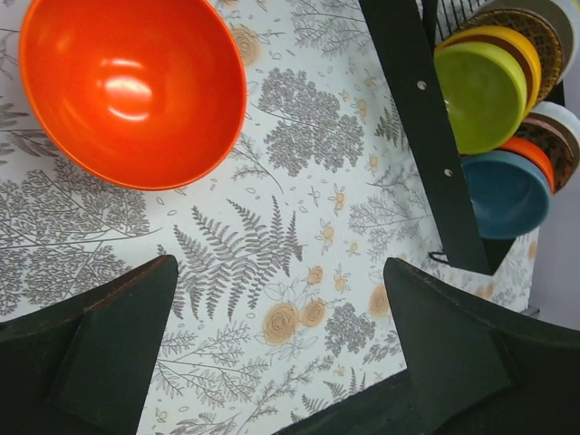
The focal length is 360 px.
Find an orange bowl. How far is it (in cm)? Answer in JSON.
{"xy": [133, 82], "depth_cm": 20.5}
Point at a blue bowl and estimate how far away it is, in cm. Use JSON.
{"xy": [510, 194], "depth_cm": 40.5}
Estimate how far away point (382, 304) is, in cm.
42.2
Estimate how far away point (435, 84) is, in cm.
30.4
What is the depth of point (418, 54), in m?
0.296
